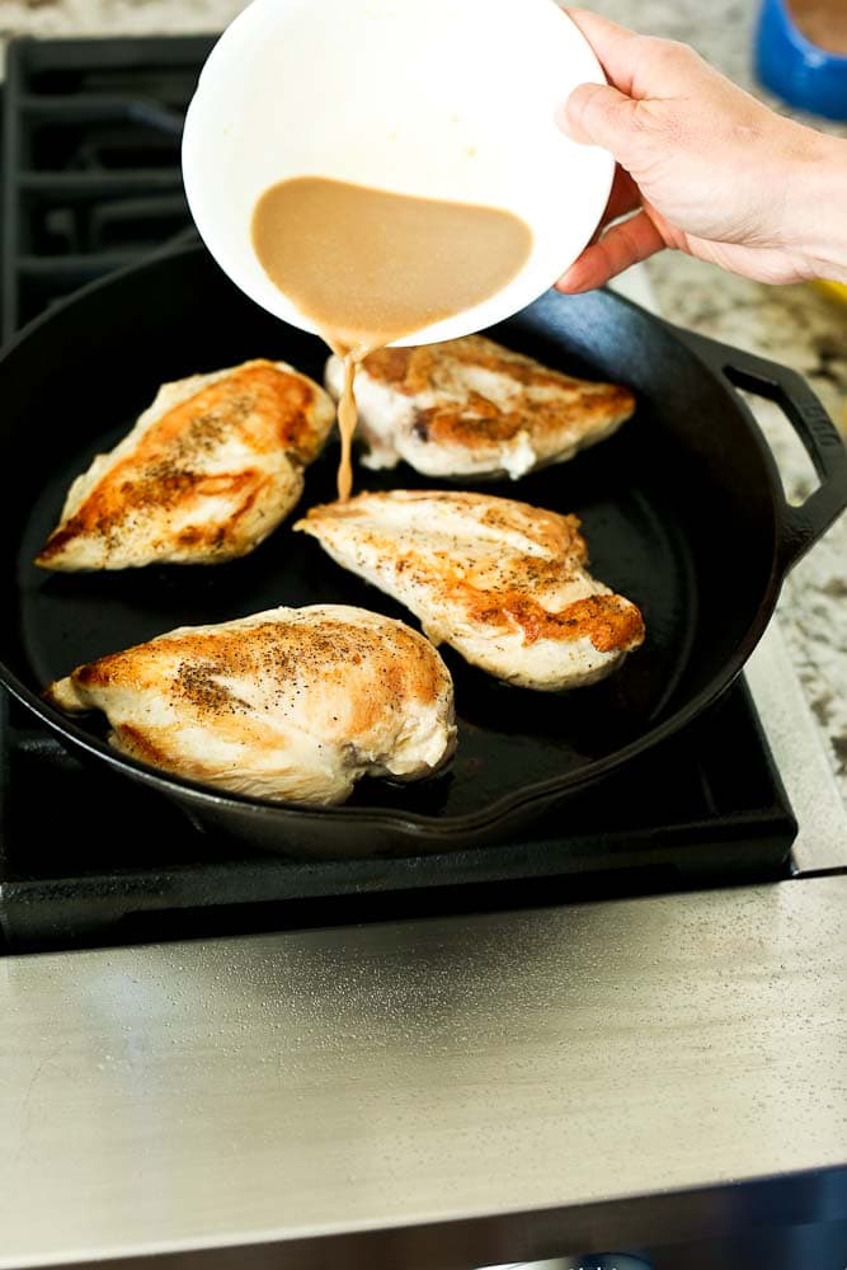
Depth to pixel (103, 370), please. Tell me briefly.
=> 100.5 centimetres or so.
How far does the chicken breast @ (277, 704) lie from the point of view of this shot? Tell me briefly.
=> 83.5 centimetres, roughly.
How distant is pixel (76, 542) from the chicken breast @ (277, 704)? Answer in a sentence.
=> They're about 14.4 centimetres apart.
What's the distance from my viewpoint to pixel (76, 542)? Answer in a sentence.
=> It's 91.9 centimetres away.
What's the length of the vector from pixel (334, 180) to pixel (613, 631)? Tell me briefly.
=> About 23.0 centimetres, straight-line.
